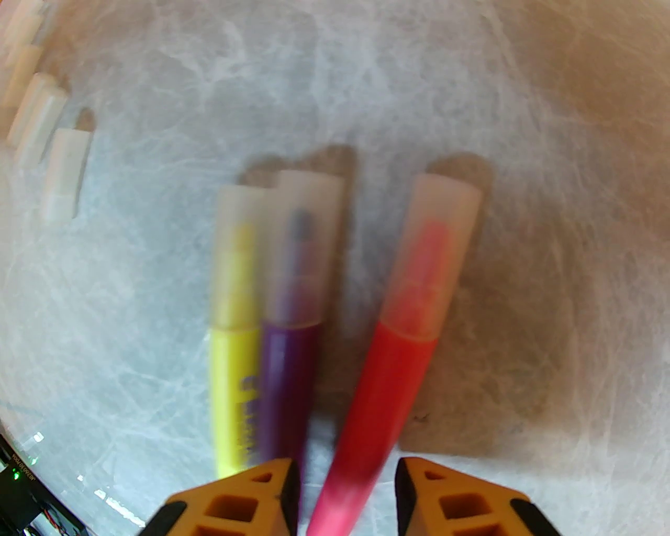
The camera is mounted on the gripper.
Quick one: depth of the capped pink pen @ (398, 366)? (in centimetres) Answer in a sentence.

The estimated depth of the capped pink pen @ (398, 366) from the camera is 8.0 cm.

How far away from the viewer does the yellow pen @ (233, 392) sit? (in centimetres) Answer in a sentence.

In this image, the depth of the yellow pen @ (233, 392) is roughly 9.0 cm.

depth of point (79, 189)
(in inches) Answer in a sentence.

From the lens, point (79, 189) is about 4.0 in away.

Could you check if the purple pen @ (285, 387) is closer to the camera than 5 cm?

No.

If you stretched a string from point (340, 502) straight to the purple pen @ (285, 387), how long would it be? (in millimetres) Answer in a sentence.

Measured in 3D, the distance from point (340, 502) to the purple pen @ (285, 387) is 42 mm.

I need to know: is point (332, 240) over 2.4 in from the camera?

Yes.

